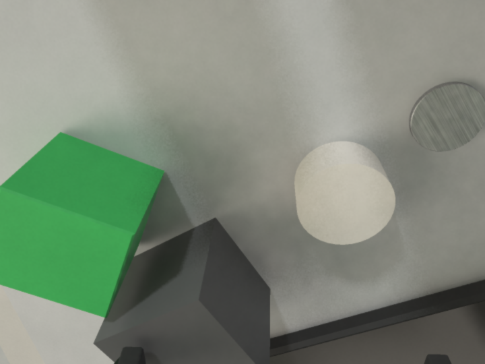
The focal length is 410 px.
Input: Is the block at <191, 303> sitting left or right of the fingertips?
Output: Left, as far as I can tell.
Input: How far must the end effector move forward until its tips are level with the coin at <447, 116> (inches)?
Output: It's 1.3 inches.
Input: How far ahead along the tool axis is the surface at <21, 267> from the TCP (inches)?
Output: Approximately 0.3 inches.
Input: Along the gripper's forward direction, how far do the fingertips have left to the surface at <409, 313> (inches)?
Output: Roughly 1.1 inches.
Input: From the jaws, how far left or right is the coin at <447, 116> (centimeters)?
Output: For the coin at <447, 116>: 4.4 centimeters right.
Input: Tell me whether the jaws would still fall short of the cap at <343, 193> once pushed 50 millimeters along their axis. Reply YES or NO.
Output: NO
